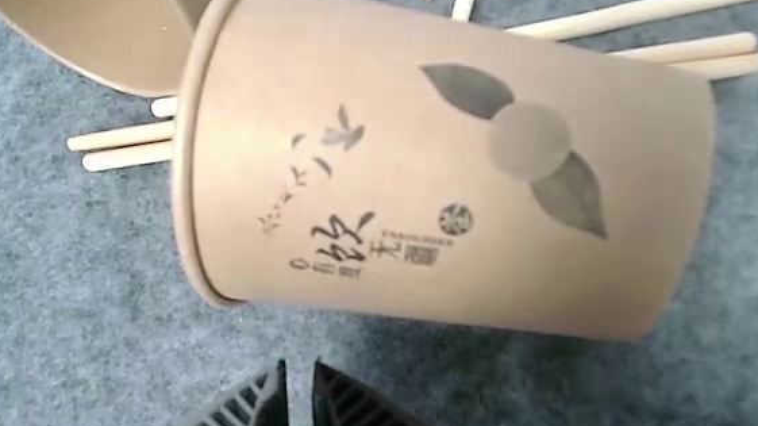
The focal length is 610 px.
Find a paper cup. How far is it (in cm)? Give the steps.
Location: (447, 188)
Edge pixels: (174, 123), (701, 215)
Size in the image = √((701 − 174)² + (215 − 123)²) = 535 px
Actual size ≈ 8.1 cm
Distance = focal length × actual size ÷ size in the image = 610 × 8.1 ÷ 535 = 9.2 cm
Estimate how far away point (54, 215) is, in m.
0.18
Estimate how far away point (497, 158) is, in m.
0.09
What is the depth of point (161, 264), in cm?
17.1
